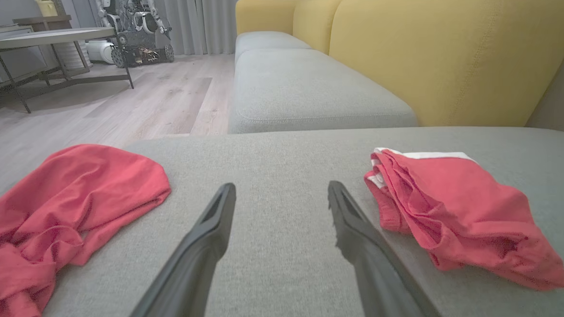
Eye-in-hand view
nearest pick (point <418, 52>, the folded garment at <457, 212>): the folded garment at <457, 212>
nearest pick (point <343, 229>, the crumpled cloth at <59, 212>): point <343, 229>
nearest pick (point <210, 254>, point <121, 310>): point <210, 254>
nearest pick (point <364, 195>, point <540, 253>): point <540, 253>
